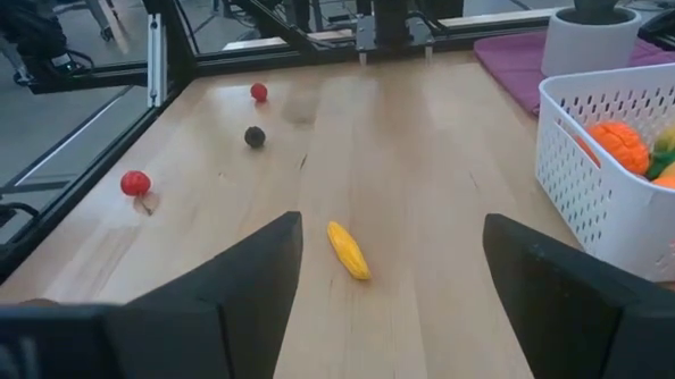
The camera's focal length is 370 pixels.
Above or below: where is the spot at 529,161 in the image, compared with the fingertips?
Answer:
above
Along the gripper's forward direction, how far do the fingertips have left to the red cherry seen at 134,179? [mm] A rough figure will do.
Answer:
245
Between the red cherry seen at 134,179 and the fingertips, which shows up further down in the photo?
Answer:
the fingertips
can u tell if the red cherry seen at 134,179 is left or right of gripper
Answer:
left
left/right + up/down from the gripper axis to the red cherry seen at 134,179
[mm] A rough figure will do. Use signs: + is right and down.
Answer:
-241, 81
